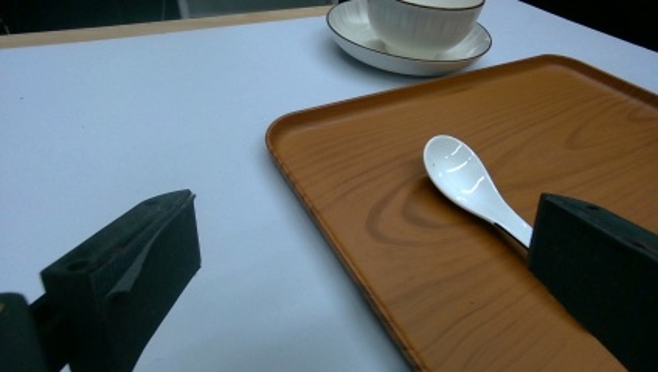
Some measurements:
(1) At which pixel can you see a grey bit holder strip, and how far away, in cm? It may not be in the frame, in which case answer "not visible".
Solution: not visible
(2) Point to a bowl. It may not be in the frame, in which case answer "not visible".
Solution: column 422, row 24
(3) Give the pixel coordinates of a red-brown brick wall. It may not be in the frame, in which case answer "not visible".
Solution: not visible
